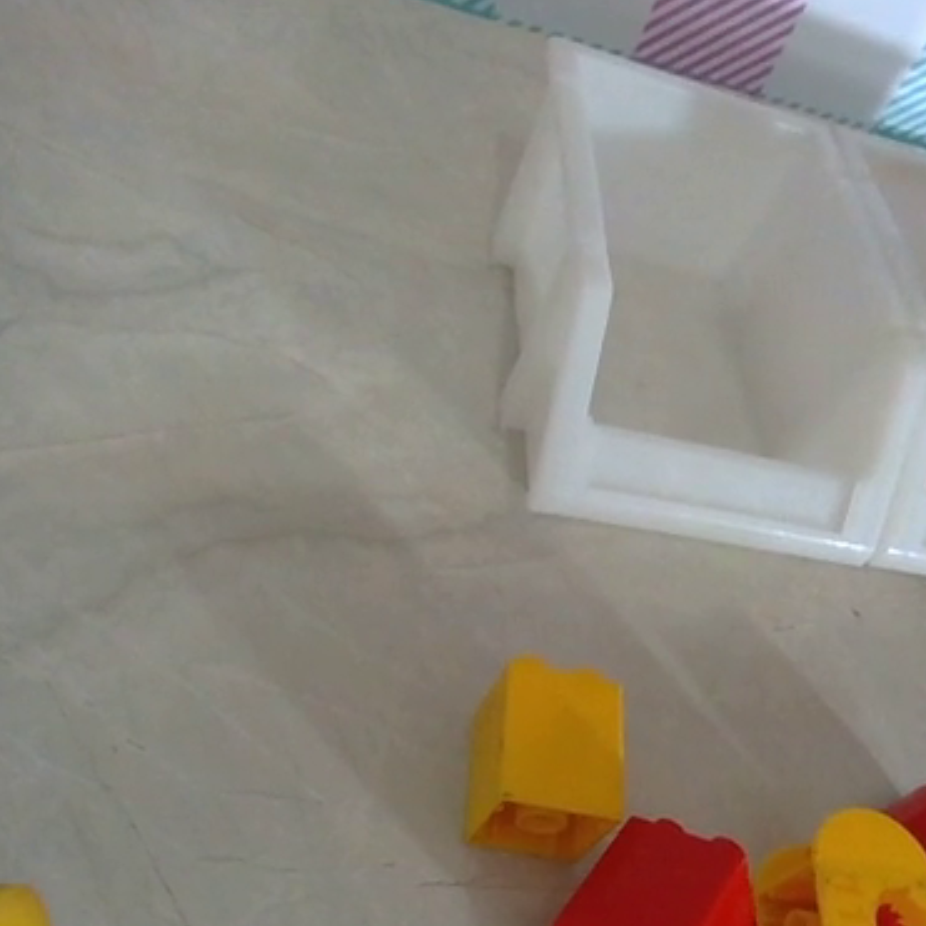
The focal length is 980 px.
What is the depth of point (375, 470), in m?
0.313
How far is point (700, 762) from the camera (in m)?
0.293
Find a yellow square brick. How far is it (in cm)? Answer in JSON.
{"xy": [545, 794], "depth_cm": 23.4}
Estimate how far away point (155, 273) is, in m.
0.330
